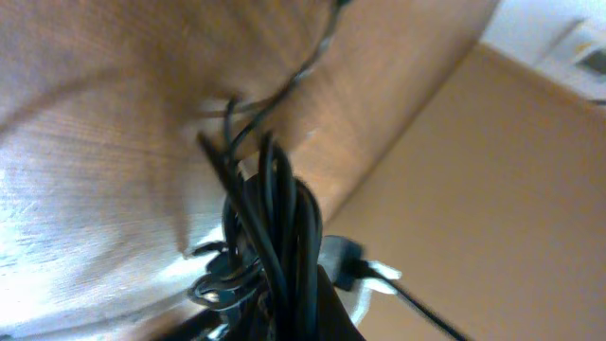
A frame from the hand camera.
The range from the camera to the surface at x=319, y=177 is 40.5 cm.
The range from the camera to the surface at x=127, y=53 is 9.9 cm.
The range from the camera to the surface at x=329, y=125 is 30.2 cm.
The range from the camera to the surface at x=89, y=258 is 15.2 cm.
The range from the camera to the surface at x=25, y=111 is 8.7 cm.
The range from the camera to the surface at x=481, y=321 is 72.9 cm.
